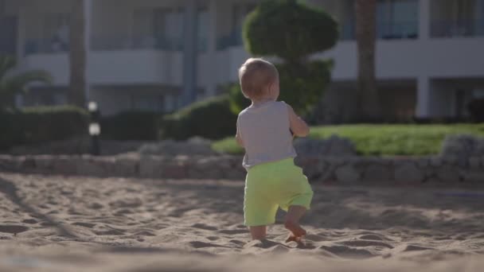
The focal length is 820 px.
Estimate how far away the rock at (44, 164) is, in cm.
1257.0
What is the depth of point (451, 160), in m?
10.664
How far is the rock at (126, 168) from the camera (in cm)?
1207.8
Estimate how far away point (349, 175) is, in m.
10.984
